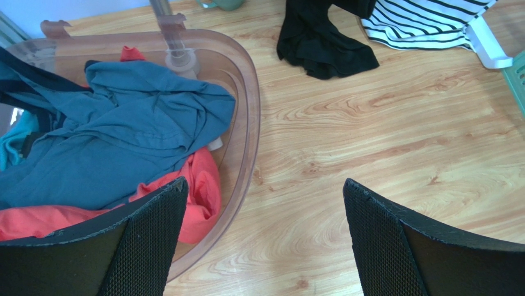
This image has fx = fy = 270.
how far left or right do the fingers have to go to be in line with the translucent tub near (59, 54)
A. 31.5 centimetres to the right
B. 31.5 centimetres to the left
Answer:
B.
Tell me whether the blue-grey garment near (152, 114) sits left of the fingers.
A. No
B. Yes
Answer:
B.
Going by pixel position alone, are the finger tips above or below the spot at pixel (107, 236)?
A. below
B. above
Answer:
B.
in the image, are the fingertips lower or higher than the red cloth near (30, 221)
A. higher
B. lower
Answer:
A.
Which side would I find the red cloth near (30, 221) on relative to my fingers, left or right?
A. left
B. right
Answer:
A.
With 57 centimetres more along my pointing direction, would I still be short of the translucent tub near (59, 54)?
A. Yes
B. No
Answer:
B.
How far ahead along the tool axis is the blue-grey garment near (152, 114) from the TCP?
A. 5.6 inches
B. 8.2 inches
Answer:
B.
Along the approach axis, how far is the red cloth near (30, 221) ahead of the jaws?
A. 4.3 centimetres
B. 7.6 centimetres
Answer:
A.
